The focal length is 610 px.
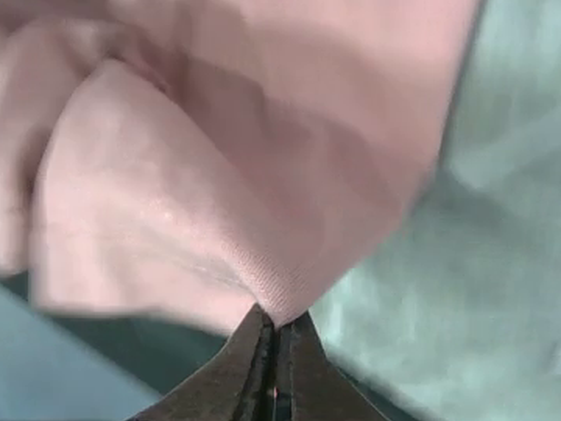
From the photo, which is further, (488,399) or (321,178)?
(488,399)

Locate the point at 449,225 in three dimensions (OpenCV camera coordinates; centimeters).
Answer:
(6.0, 0.5, 21.6)

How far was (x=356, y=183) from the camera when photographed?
0.197 meters

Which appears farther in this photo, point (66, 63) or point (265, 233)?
point (66, 63)

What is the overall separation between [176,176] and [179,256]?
2.2 cm

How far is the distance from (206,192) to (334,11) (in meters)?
0.078

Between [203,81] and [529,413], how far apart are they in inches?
7.24

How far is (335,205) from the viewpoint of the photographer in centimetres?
19.3

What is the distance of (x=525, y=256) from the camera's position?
0.207 meters

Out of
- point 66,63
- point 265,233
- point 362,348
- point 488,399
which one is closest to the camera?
point 265,233

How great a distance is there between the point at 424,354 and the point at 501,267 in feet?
0.196

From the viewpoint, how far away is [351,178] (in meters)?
0.198

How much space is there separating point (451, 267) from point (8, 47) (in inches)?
6.59

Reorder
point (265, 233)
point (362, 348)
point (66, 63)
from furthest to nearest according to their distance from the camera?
point (362, 348)
point (66, 63)
point (265, 233)

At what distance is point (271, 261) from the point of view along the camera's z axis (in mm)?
134

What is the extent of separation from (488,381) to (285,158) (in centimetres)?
12.8

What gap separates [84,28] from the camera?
198 millimetres

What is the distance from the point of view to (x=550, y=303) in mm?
212

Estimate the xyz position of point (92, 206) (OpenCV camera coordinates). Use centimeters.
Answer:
(-5.1, -0.1, 16.7)

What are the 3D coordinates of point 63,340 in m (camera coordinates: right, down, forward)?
(-0.137, 0.082, 0.386)

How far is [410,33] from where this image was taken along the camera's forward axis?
0.180 m

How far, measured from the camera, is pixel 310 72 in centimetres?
20.0

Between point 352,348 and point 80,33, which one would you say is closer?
point 80,33
